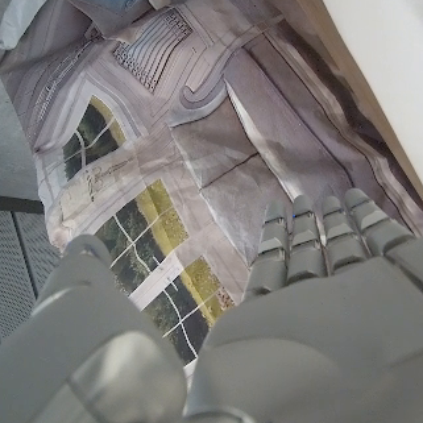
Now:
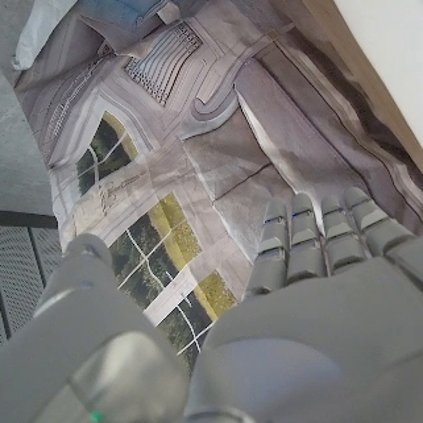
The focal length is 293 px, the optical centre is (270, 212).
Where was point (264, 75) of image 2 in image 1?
[252, 66]
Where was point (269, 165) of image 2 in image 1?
[256, 155]
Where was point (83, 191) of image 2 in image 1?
[70, 176]
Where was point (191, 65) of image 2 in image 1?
[181, 52]
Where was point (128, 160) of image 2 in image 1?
[116, 145]
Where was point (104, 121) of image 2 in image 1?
[92, 106]
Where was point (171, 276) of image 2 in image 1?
[158, 260]
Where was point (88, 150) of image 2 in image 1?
[75, 135]
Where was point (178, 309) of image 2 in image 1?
[164, 293]
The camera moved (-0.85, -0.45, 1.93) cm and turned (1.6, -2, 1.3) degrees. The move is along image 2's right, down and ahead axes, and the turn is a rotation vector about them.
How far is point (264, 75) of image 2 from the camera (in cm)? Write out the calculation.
Same point in image 1: (252, 66)
Lens distortion: small, but non-square pixels can throw off triangulation
Depth by eye ≈ 63.1 cm
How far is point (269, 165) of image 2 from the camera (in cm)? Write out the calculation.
Same point in image 1: (256, 155)
Lens distortion: small, but non-square pixels can throw off triangulation
Depth by eye ≈ 63.0 cm
